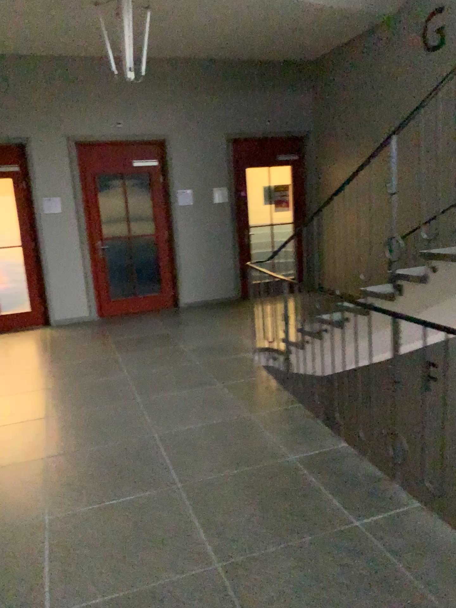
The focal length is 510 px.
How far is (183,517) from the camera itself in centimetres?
246

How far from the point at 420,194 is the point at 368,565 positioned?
2.18 metres

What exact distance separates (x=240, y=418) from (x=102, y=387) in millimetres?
1395

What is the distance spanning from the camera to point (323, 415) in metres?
3.49

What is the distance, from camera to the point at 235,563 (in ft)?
7.00

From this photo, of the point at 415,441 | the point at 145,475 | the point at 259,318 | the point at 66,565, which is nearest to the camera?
the point at 66,565

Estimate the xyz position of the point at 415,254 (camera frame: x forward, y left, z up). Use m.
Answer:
(3.31, -1.23, 0.28)

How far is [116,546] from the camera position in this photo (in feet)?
7.48

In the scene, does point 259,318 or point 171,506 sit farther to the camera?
point 259,318

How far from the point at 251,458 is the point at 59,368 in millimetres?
2640

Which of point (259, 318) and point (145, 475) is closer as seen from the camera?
point (145, 475)

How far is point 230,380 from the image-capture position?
433cm

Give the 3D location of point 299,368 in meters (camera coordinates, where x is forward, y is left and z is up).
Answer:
(4.30, -0.61, -0.60)

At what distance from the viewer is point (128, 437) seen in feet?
11.0

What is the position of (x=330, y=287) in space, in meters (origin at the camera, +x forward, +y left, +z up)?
(4.22, -0.86, 0.08)

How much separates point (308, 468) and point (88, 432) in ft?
5.08

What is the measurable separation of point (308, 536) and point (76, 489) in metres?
1.30

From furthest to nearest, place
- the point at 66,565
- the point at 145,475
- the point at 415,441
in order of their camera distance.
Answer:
the point at 145,475
the point at 415,441
the point at 66,565

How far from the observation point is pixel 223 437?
10.8 feet

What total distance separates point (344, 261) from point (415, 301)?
745mm

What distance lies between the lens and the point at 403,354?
253 cm

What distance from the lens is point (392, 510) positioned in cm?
240

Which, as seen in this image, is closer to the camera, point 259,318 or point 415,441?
point 415,441
